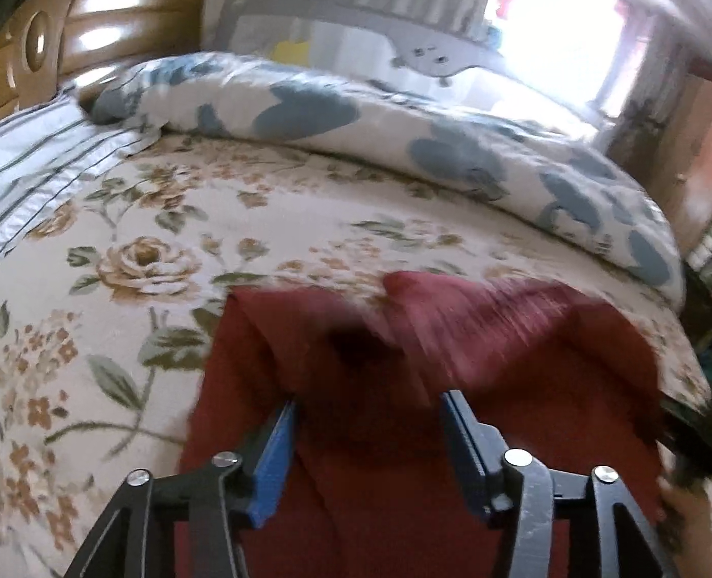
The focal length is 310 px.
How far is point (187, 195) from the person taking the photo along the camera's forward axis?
17.64 inches

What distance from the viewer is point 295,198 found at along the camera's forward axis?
0.504m

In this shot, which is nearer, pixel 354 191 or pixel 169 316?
pixel 169 316

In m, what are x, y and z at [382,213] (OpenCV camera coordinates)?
(0.043, -0.127, 0.532)

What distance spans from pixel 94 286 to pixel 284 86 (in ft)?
1.888

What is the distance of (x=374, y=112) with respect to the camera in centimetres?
60.8

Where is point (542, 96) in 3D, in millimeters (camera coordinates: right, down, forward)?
(775, -841, 1018)

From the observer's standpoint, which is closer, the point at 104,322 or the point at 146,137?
the point at 104,322

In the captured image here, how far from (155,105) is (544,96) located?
4.608 feet

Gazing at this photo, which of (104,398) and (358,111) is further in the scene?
(358,111)

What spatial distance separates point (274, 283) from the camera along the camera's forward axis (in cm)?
35.0

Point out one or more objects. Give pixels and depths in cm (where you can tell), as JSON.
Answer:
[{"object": "striped pillow", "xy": [13, 171]}, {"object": "floral bed cover", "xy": [171, 253], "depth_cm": 34.8}, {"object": "dark red padded jacket", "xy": [365, 468]}]

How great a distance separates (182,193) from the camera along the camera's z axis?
1.478 feet

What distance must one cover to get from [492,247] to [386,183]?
24.5 centimetres

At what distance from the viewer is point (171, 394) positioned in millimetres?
229

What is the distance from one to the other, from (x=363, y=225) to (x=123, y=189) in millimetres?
425

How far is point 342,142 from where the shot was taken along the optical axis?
64.9 centimetres

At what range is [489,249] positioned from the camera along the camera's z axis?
537 millimetres
